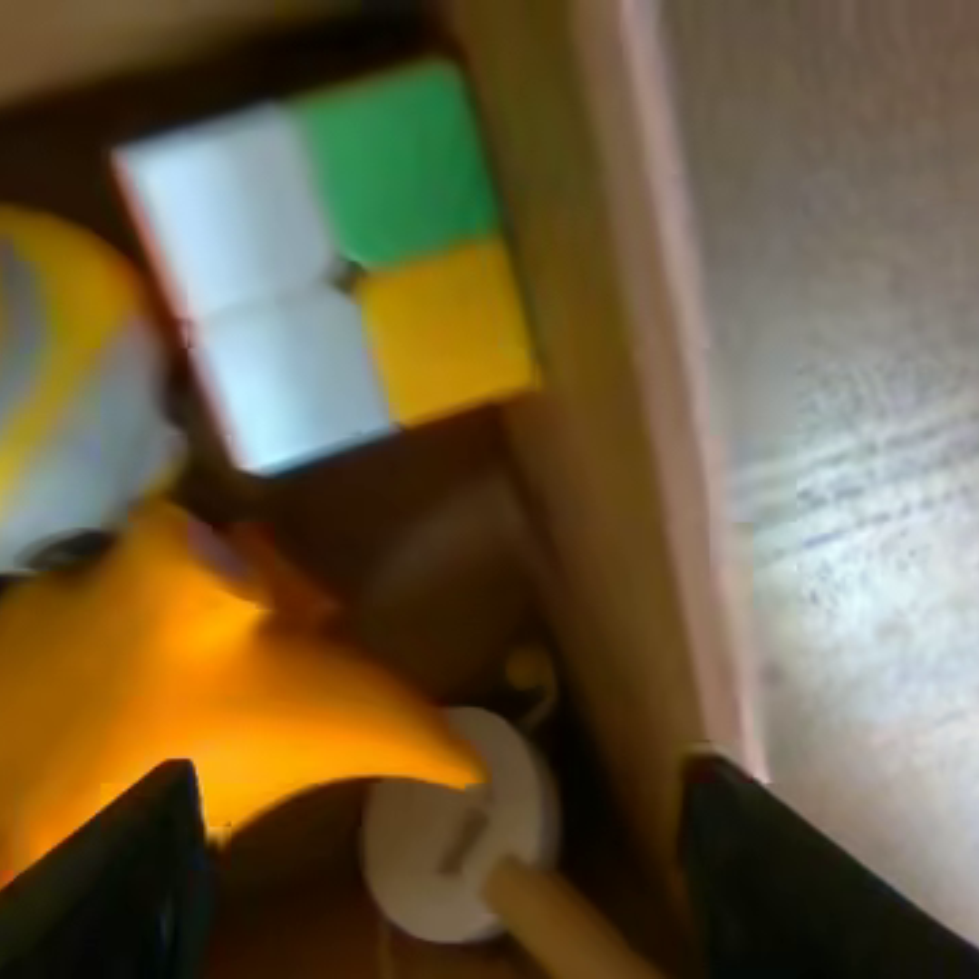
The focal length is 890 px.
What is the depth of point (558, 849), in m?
0.204
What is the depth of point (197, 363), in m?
0.132
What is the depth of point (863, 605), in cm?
23.6
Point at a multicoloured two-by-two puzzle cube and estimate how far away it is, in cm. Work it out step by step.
Location: (314, 202)
Endpoints: (283, 103), (389, 431)
Apparent size = √((389 − 283)² + (431 − 103)²) = 345 px
Actual size ≈ 4.9 cm
Distance = focal length × actual size / apparent size = 890 × 4.9 / 345 = 12.6 cm
